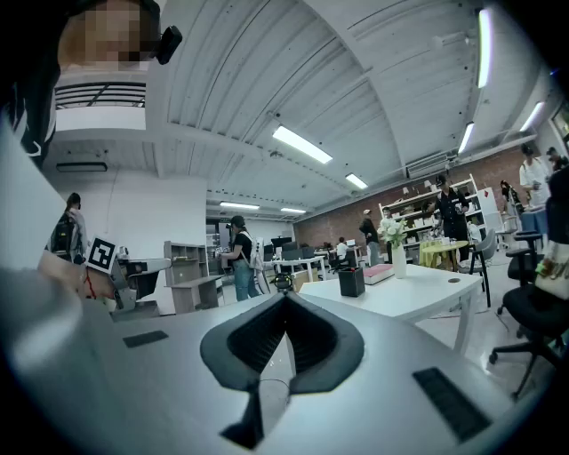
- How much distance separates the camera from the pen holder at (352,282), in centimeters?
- Approximately 53.7 cm.
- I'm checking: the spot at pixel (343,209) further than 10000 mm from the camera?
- No.
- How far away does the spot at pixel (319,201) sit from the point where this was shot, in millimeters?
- Approximately 5317 mm.
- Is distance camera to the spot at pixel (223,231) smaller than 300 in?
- Yes.
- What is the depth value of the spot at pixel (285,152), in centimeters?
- Approximately 247.5 cm.
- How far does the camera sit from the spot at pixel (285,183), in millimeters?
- Approximately 3710 mm.
